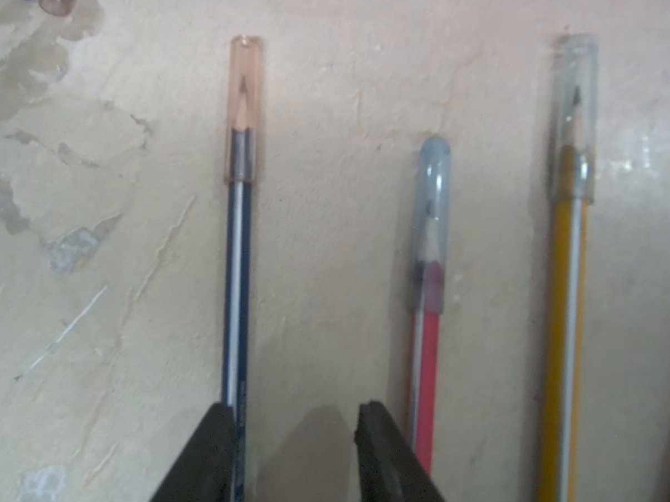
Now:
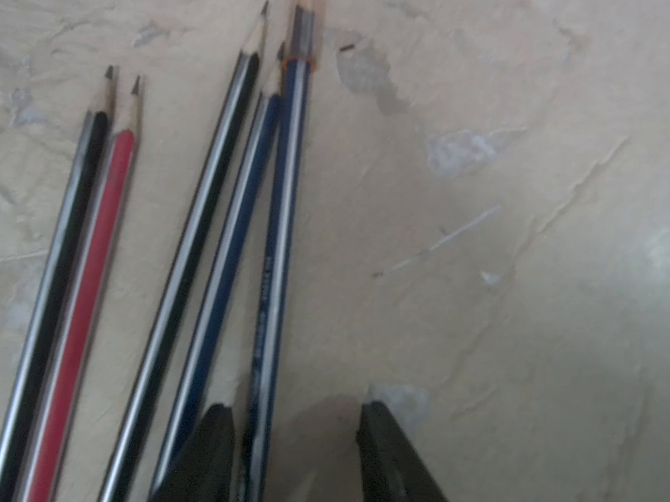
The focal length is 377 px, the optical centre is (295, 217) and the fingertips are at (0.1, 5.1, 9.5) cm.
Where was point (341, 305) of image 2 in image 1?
out of view
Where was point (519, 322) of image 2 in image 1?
[128, 383]
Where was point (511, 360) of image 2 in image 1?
[125, 417]
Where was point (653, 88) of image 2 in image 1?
[208, 151]
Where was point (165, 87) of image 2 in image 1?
out of view
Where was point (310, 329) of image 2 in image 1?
out of view
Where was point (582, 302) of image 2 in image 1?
[173, 350]
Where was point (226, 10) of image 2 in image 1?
out of view
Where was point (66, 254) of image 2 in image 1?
out of view
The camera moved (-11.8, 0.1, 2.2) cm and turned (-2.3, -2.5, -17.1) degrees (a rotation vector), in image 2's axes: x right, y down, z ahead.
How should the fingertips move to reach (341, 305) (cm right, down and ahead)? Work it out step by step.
Match in image 1: out of view, so can't triangulate
Depth by eye ≈ 10.6 cm
Right of the camera ≈ 1.3 cm
Down from the camera ≈ 2.3 cm
From the fingertips = (right, down, depth) − fingertips = (1.3, 2.3, 10.6) − (0.1, 5.1, 9.5) = (1.2, -2.8, 1.1) cm
Between the fingers? no
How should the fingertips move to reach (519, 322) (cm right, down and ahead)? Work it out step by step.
Match in image 1: (128, 383)
Lens distortion: small
Without the rotation = (128, 383) rotated by (2.3, 2.5, 17.1) degrees = (112, 311)
Parallax in x = 112 − 519 = -407 px
Pixels from centre = 112 − 295 = -183 px
Depth = (focal length × move right − pixels from centre × move ahead) / parallax = (377 × (-11.8) − (-183) × 2.2) / (-407) = (-4448.6 − (-402.6)) / (-407) = -4046 / (-407) = 9.9 cm
Right of the camera ≈ 5.9 cm
Down from the camera ≈ 2.6 cm
From the fingertips = (right, down, depth) − fingertips = (5.9, 2.6, 9.9) − (0.1, 5.1, 9.5) = (5.8, -2.5, 0.4) cm
Between the fingers? no
